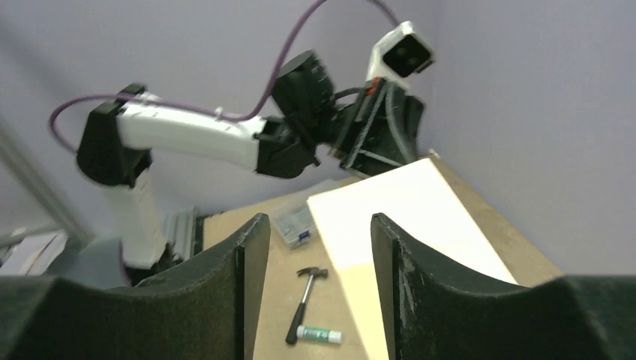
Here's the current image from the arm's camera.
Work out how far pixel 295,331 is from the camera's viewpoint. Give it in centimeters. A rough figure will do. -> 59
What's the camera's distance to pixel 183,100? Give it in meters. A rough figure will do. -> 0.76
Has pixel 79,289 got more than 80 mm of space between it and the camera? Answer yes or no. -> No
